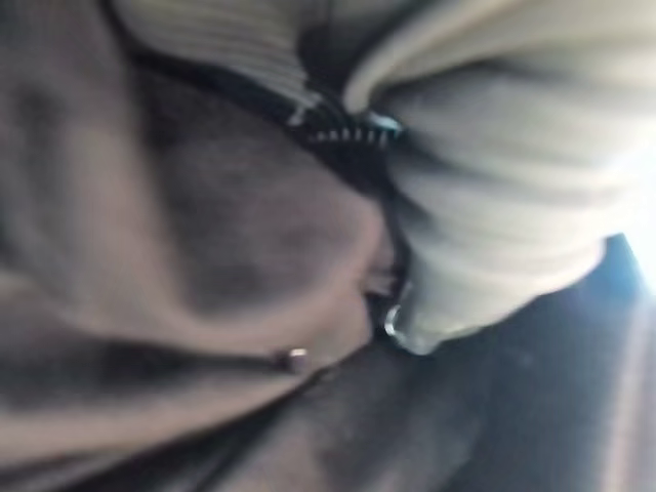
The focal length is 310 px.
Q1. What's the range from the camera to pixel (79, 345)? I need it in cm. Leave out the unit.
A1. 7.6

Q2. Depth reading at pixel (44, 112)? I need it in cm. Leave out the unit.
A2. 8.4

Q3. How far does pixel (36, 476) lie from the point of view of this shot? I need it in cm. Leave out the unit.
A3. 6.9

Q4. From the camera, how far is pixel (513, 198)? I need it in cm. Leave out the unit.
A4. 7.6

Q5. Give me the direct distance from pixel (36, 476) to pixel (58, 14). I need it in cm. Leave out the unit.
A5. 10.9

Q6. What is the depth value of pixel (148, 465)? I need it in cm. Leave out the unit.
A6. 8.0

